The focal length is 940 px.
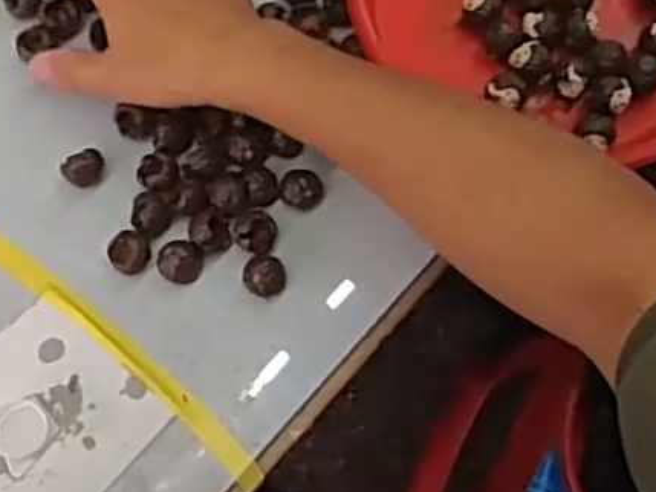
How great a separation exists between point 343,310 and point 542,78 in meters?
0.197

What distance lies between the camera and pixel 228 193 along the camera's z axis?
0.549m

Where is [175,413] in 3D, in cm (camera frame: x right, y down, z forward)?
(-8.7, 9.4, 52.2)

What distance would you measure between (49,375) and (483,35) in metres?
0.338

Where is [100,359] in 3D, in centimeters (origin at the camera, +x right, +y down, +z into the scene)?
(-13.1, 6.5, 52.8)

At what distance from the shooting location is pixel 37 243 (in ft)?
1.807

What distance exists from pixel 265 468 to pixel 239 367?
0.059 meters

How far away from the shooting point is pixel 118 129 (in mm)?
572

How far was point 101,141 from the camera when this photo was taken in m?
0.569

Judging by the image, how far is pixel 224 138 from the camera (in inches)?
22.17

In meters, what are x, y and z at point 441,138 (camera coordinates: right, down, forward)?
(0.054, -0.053, 0.474)

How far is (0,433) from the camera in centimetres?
50.1

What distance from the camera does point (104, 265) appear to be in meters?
0.544

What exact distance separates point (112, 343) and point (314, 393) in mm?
120

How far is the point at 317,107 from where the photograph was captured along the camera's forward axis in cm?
49.5

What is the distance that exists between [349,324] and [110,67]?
0.658 ft

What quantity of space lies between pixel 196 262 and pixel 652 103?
0.982 ft

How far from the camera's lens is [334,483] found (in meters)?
1.208
